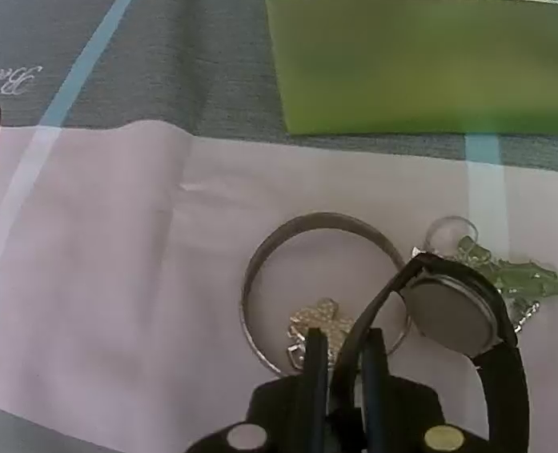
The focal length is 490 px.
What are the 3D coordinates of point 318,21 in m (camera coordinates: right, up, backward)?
(0.011, 0.066, -0.149)

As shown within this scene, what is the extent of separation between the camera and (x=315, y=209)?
0.187m

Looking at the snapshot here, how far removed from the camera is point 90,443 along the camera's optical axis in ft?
0.497

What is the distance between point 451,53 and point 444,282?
82 mm

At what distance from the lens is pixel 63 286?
0.182 metres

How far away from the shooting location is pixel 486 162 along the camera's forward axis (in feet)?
0.617

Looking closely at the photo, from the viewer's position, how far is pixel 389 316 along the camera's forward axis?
163 millimetres

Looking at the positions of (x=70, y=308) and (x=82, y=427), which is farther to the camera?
(x=70, y=308)

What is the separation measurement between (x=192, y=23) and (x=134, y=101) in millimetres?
60

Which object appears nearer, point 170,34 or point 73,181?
point 73,181

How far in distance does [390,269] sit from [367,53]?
0.250 feet

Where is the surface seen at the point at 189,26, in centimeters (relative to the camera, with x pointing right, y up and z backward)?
(-5.1, 10.7, -25.0)

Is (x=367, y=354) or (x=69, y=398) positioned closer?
(x=367, y=354)

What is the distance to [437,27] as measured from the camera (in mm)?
146

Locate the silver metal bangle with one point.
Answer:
[323, 230]

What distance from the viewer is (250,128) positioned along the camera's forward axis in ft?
0.689

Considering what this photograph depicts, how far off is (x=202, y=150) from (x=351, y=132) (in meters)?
0.063

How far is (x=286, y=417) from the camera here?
0.083 meters
